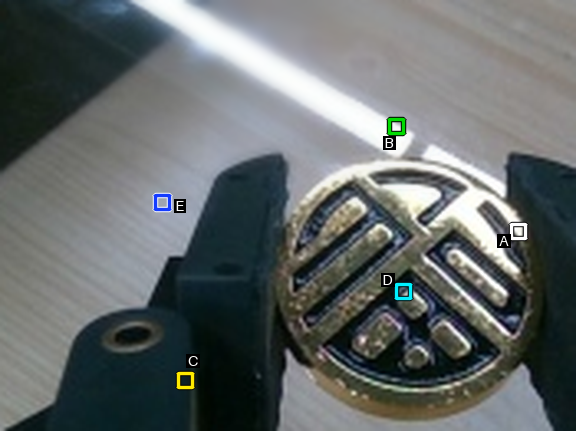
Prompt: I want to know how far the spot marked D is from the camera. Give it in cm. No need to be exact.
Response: About 9 cm.

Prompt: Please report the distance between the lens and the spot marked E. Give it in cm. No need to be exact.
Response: About 22 cm.

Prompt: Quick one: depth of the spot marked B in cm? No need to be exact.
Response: About 24 cm.

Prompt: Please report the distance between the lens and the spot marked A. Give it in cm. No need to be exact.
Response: About 9 cm.

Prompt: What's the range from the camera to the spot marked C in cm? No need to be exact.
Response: About 6 cm.

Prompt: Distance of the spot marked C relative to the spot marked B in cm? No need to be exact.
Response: About 19 cm.

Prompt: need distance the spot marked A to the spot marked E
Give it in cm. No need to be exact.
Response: About 15 cm.

